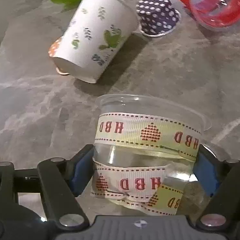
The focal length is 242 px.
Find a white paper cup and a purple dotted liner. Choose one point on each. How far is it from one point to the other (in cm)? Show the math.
White paper cup: at (95, 38), depth ≈ 22.9 cm
Purple dotted liner: at (158, 14), depth ≈ 25.1 cm
Gap in the image plane ≈ 7.1 cm
Depth gap = 25.1 − 22.9 = 2.2 cm
Distance = √(gap in the image plane² + depth gap²) = √(7.1² + 2.2²) = 7.4 cm
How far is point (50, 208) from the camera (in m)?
0.062
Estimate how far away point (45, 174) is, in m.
0.086
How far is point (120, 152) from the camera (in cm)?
11.5
